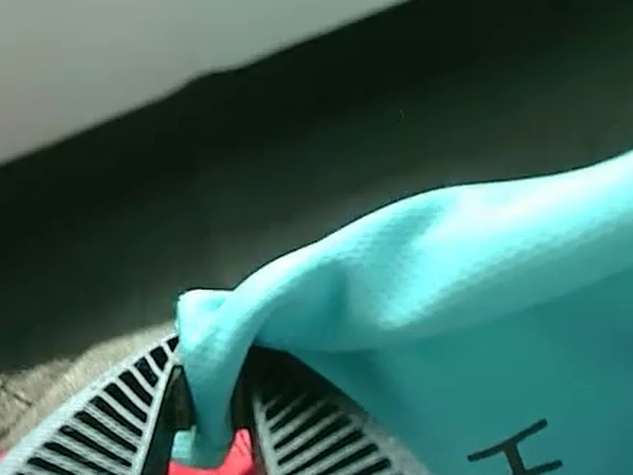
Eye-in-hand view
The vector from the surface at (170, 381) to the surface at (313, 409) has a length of 1.1 inches.
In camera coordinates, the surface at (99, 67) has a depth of 21.7 inches.
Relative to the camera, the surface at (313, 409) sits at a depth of 4.0 inches.
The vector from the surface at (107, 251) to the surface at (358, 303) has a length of 17.1 inches.
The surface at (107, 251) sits 20.3 inches from the camera.
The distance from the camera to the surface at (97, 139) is 23.5 inches.
